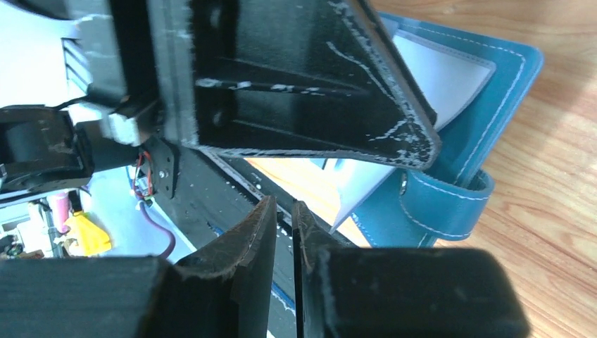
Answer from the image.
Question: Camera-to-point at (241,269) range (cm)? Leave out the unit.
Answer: 6.7

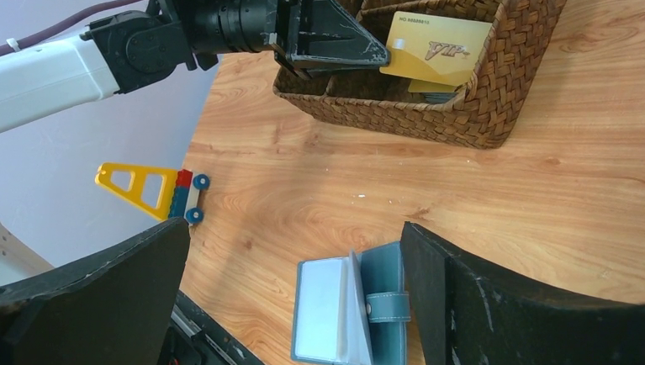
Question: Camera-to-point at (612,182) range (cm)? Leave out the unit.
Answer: 24.4

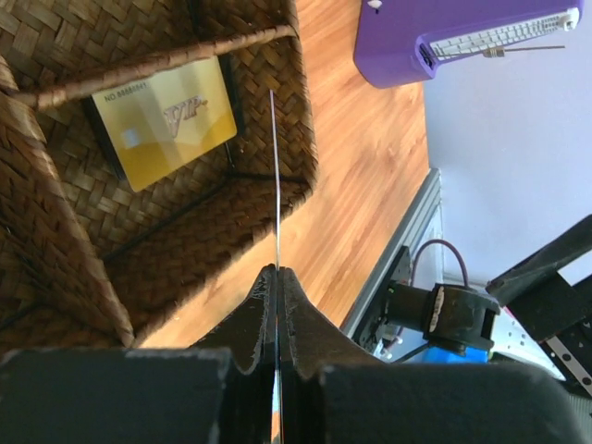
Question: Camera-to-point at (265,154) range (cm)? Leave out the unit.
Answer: 27.0

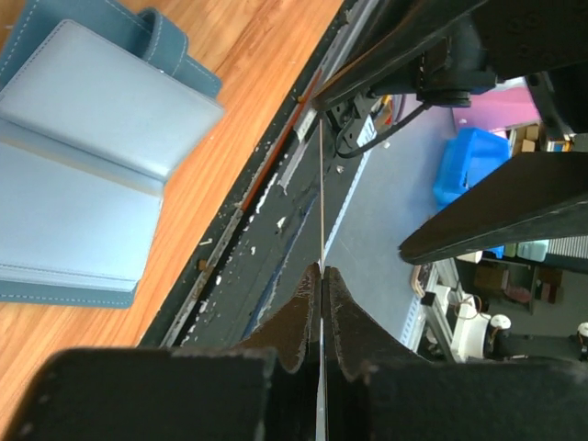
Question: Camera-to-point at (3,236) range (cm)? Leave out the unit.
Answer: 19.0

